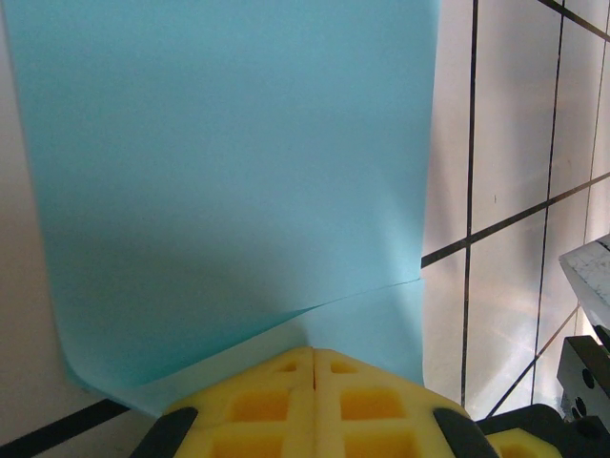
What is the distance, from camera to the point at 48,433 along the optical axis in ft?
0.192

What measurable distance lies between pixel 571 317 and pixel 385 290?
26.3 cm

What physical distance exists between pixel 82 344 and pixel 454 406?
0.209 feet

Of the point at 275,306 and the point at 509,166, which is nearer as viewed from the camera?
the point at 275,306

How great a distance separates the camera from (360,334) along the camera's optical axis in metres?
0.109

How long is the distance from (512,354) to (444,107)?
15.1 cm

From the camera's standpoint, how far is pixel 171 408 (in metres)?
0.066

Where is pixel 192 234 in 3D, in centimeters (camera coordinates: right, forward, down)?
(-2.1, 7.0, 0.1)

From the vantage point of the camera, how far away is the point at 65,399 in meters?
0.059

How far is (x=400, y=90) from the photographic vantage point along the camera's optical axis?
108 mm

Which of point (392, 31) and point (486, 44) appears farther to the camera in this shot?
point (486, 44)

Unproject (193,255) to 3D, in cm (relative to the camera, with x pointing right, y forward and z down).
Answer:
(-2.1, 7.1, 0.5)

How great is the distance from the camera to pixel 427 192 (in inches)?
4.92

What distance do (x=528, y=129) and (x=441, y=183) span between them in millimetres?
85

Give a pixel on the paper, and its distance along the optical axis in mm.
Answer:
[229, 172], 74 mm

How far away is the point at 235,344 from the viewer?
8.0 centimetres

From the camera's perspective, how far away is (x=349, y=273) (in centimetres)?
10.2

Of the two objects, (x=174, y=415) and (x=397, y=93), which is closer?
(x=174, y=415)
